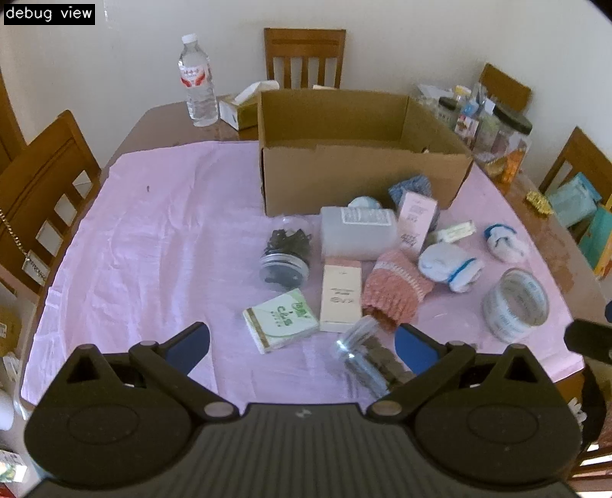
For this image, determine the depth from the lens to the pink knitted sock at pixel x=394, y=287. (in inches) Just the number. 10.3
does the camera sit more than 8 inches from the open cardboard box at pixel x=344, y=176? Yes
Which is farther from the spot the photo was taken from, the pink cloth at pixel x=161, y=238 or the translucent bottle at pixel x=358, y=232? pink cloth
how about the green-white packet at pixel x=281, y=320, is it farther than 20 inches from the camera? No
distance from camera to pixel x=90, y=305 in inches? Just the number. 10.4
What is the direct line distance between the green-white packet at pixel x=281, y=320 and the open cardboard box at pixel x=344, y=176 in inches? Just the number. 6.9
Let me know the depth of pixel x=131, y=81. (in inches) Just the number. 39.0
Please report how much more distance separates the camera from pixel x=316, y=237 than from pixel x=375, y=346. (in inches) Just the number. 4.4
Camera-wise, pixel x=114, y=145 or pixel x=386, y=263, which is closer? pixel x=386, y=263
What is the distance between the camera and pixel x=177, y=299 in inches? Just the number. 11.0
